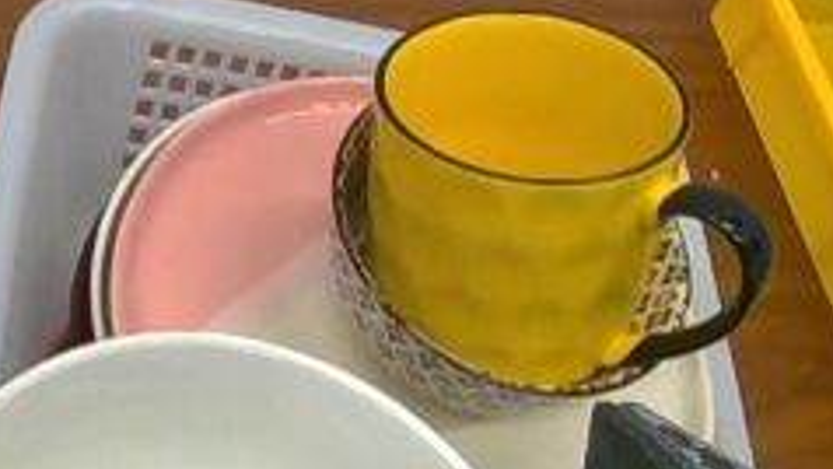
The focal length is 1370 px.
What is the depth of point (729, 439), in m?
0.46
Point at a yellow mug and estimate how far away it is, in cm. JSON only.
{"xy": [530, 131], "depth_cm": 39.8}
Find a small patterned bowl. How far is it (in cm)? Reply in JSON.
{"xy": [428, 369], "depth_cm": 38.5}
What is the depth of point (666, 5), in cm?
76.1
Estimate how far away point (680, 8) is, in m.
0.76
